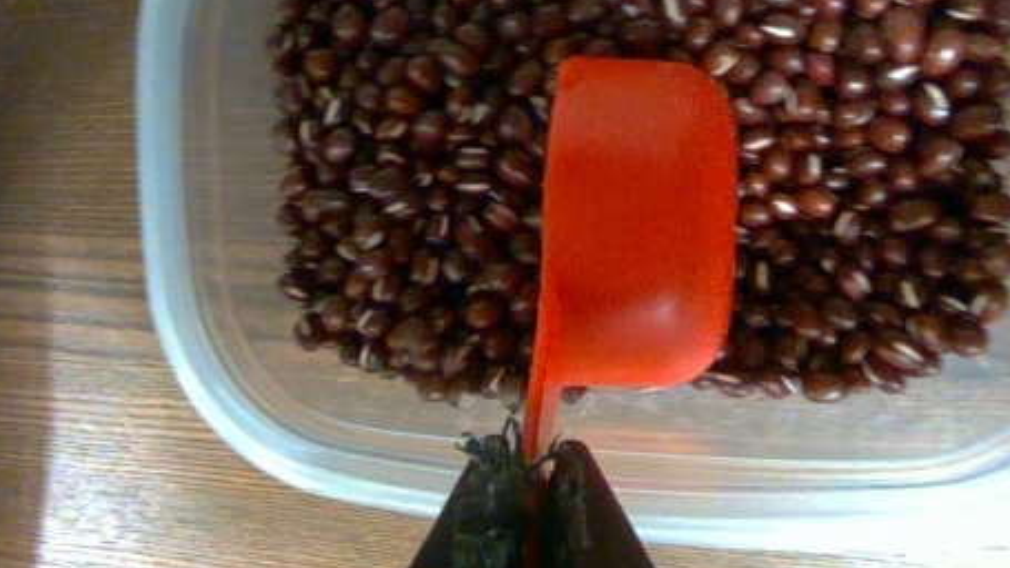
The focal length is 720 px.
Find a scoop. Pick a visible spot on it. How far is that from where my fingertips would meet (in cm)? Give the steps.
Where the fingertips would meet: pixel (542, 476), depth ≈ 9.5 cm
Scoop: pixel (642, 149), depth ≈ 10.5 cm
Ahead = object depth - fingertip depth = 10.5 - 9.5 = 1.0 cm
Right of the fingertips ≈ 1.5 cm
Down from the fingertips ≈ -4.4 cm
Straight-line distance = √(ahead² + right² + down²) = √(1.0² + 1.5² + (-4.4)²) = 4.8 cm
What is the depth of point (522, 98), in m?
0.131
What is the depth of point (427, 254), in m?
0.135
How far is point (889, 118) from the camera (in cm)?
12.8
